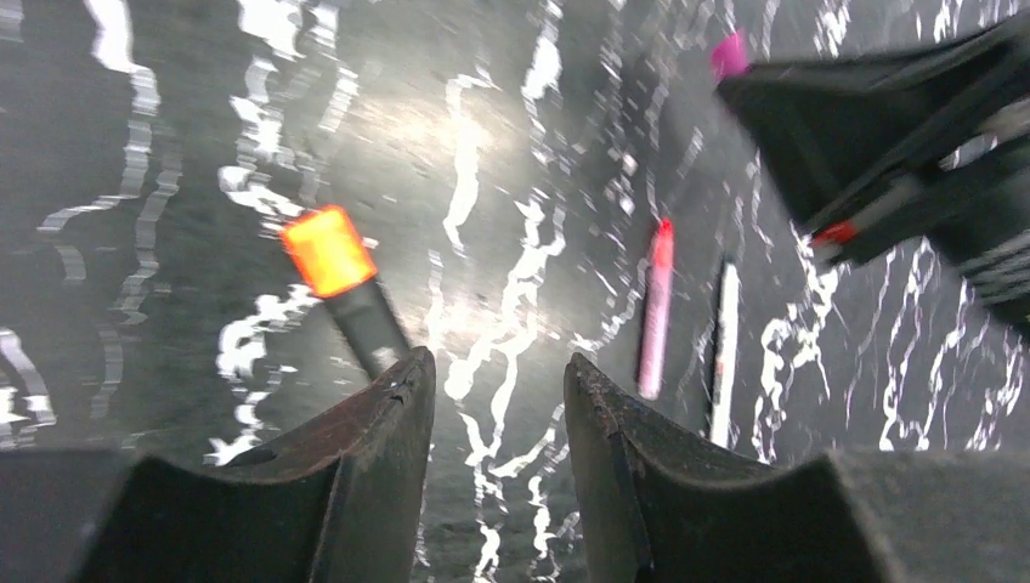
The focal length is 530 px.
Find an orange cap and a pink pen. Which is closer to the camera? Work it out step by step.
Orange cap: at (320, 237), depth ≈ 22.3 cm
Pink pen: at (660, 286), depth ≈ 30.0 cm
Depths: 22.3 < 30.0
Answer: orange cap
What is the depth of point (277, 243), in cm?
23.3
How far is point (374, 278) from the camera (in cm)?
24.1
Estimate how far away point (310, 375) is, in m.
0.251
